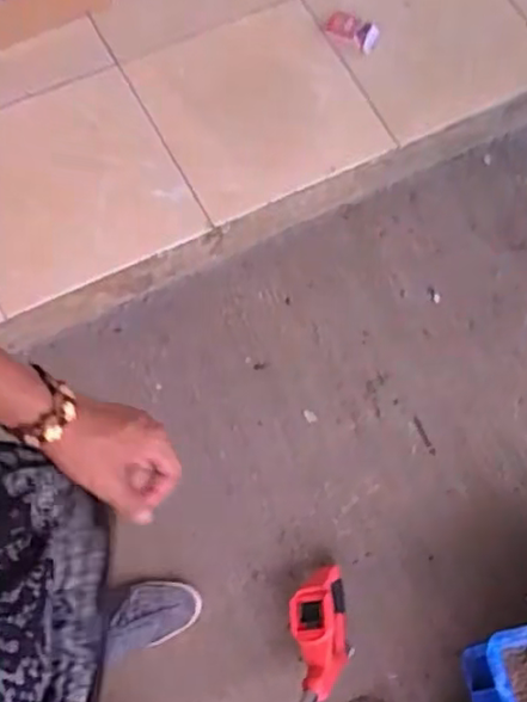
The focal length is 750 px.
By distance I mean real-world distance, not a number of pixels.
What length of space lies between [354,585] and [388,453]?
26.4cm

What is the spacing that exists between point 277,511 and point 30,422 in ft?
2.86

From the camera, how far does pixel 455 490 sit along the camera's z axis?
4.555 feet

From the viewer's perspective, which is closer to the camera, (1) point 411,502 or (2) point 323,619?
(2) point 323,619

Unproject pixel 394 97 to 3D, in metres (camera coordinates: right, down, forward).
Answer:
(0.278, -0.507, 1.623)

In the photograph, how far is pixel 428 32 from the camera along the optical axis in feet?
5.59

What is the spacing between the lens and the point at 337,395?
1.45 metres

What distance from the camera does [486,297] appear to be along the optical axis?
1.55m

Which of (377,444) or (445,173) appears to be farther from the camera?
(445,173)

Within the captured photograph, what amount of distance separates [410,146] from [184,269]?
1.712ft

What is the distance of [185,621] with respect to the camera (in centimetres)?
125.1

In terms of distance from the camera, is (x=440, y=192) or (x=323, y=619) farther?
(x=440, y=192)

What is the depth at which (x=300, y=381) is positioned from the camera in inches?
57.92

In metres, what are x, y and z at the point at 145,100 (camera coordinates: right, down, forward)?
(-0.218, -0.470, 1.612)

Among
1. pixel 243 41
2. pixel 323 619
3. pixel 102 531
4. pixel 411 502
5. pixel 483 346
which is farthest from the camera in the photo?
pixel 243 41

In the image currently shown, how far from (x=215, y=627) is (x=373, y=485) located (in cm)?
38.6

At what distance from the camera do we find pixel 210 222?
149.2 cm

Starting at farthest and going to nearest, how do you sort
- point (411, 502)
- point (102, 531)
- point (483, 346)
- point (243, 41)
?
point (243, 41) > point (483, 346) > point (411, 502) > point (102, 531)

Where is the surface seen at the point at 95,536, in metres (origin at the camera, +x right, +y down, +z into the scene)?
(-0.125, 0.142, 0.567)

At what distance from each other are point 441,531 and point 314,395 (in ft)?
1.18

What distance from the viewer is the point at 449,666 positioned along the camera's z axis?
1229 mm

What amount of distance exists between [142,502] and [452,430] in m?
0.95

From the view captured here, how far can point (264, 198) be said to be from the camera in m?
1.52
